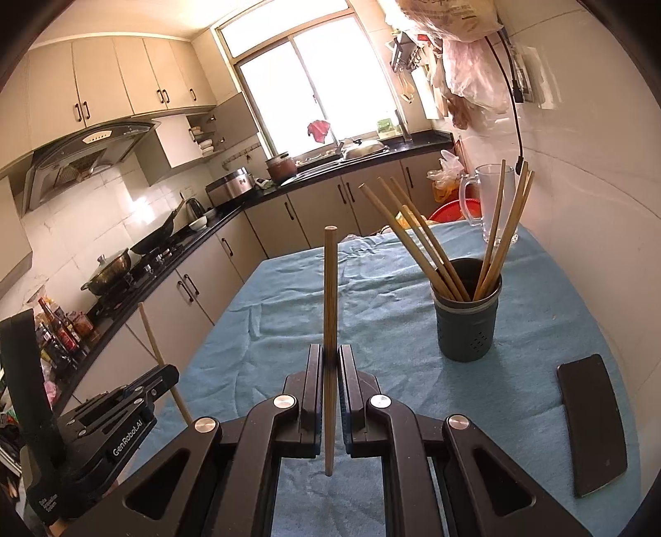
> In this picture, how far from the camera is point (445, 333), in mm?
265 mm
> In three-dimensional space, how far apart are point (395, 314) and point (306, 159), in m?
1.96 m
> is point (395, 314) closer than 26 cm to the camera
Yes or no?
no
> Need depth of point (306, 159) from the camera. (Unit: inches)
77 in
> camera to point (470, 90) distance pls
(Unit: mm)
434 mm
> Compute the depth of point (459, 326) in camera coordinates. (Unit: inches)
9 in
